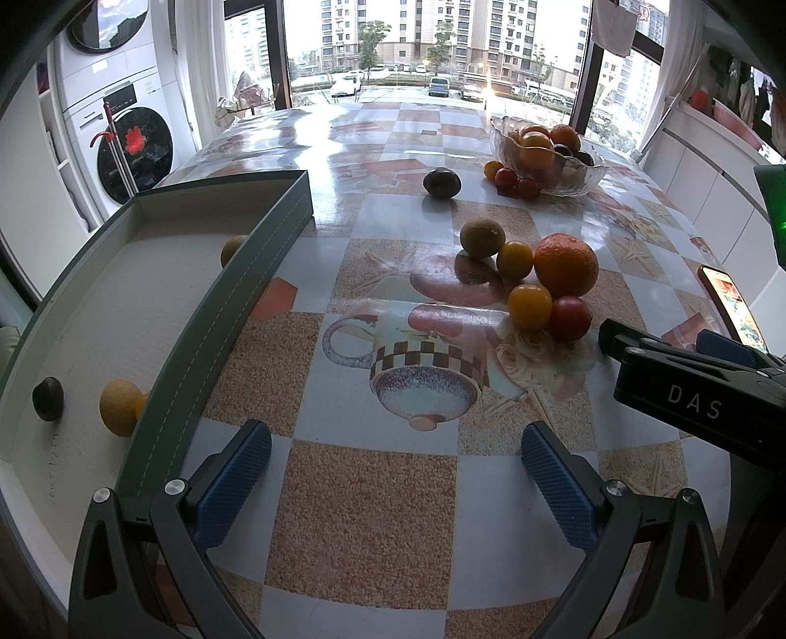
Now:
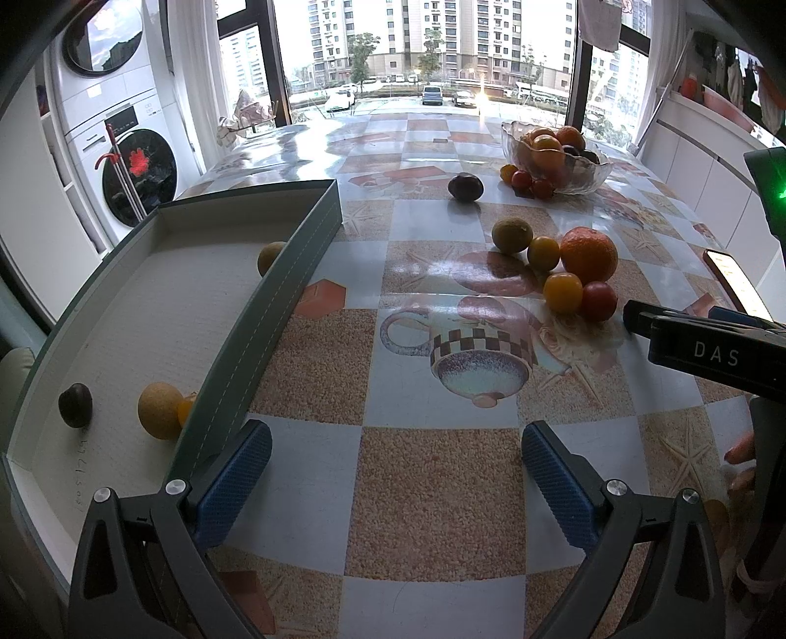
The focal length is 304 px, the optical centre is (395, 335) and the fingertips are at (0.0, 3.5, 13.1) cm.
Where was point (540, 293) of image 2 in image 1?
[505, 304]
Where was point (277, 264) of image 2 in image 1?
[235, 259]
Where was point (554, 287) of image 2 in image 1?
[519, 300]
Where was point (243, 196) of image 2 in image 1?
[215, 186]
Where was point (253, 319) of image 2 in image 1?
[207, 317]
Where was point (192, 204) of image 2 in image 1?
[167, 193]
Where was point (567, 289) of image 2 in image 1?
[533, 304]
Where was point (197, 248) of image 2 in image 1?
[169, 239]
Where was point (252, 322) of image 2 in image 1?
[206, 320]
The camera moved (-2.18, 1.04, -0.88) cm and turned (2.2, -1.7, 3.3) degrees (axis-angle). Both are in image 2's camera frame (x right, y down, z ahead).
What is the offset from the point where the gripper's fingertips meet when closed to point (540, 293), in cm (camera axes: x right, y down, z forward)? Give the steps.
Match in image 1: (505, 304)
Lens distortion: too large to triangulate
Depth by eye ≈ 16.1 cm
Right of the camera ≈ 8.5 cm
Down from the camera ≈ -2.5 cm
Offset = (right, down, depth) - fingertips = (8.5, -2.5, 16.1) - (0.0, 3.5, 13.1) = (8.5, -6.0, 3.0) cm
Between the fingers? no
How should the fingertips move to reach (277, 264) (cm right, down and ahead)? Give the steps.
Match in image 1: (235, 259)
Lens distortion: too large to triangulate
Depth by eye ≈ 13.1 cm
Right of the camera ≈ -5.5 cm
Down from the camera ≈ -3.3 cm
Offset = (right, down, depth) - fingertips = (-5.5, -3.3, 13.1) - (0.0, 3.5, 13.1) = (-5.5, -6.8, 0.0) cm
Between the fingers? no
